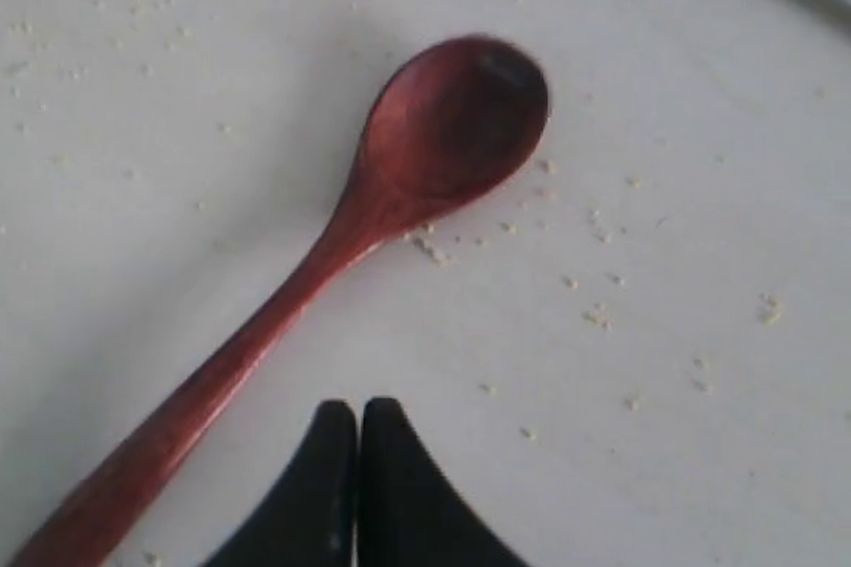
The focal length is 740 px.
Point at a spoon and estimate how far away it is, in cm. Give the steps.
Pixel: (456, 119)
Endpoints: (54, 511), (524, 55)
Apparent size = sqrt((524 - 54)^2 + (511 - 55)^2) = 655 px
Physical size: about 15.7 cm
Distance from the camera = focal length * physical size / apparent size = 740 * 15.7 / 655 = 17.7 cm
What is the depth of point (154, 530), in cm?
16.2
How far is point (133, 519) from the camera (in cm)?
15.9
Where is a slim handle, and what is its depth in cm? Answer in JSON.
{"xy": [88, 527], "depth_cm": 15.6}
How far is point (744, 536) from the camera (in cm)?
16.8
